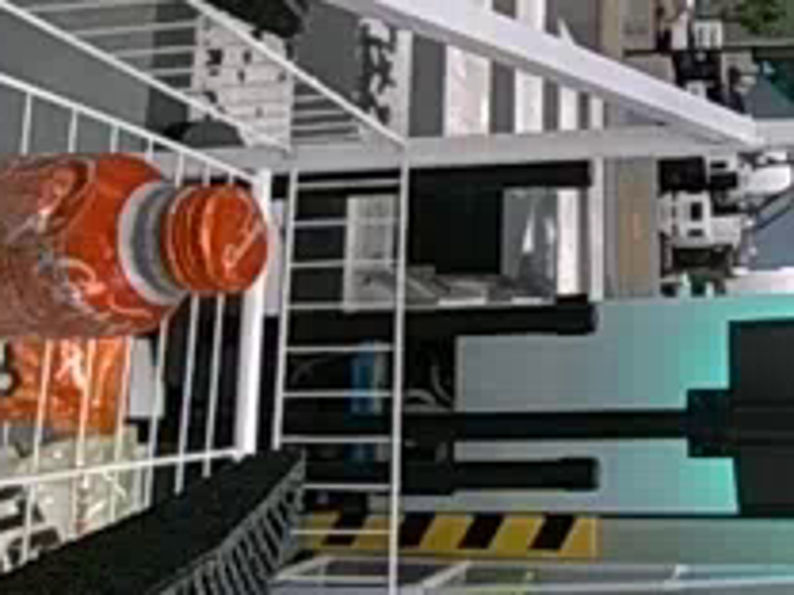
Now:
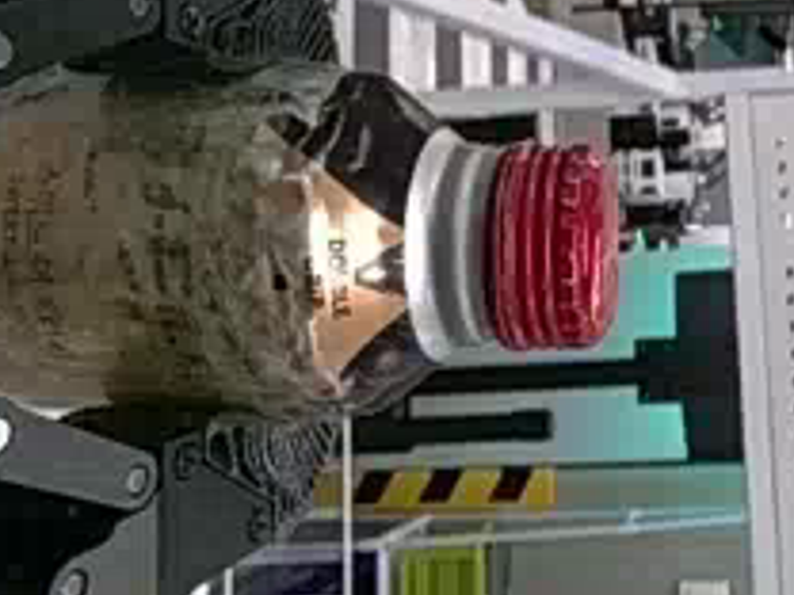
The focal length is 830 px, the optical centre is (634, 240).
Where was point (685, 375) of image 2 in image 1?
[738, 428]
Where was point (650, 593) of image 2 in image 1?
out of view
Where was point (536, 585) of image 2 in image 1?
out of view
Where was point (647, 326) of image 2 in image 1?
[698, 375]
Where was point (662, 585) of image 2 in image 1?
out of view
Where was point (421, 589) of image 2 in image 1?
out of view
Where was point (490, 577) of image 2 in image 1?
out of view
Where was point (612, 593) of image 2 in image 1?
out of view
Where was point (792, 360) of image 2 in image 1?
out of view
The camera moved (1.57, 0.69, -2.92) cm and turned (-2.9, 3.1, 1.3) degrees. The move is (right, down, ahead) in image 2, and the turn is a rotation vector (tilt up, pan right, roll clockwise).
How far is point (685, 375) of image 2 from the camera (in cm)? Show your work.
Match in image 1: (738, 428)
Lens distortion: small
Corrected for the turn = (738, 428) rotated by (2.9, -3.1, -1.3) degrees = (696, 382)
Shift in x = 696 − 685 = 11 px
Pixels from centre = 696 − 634 = 62 px
Depth = (focal length × move right − pixels from centre × move ahead) / shift = (830 × 1.57 − 62 × (-2.92)) / 11 = (1303.1 − (-181.04)) / 11 = 1484.14 / 11 = 134.9 cm
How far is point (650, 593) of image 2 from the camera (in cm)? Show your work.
Match in image 1: out of view, so can't triangulate
Depth ≈ 201.9 cm
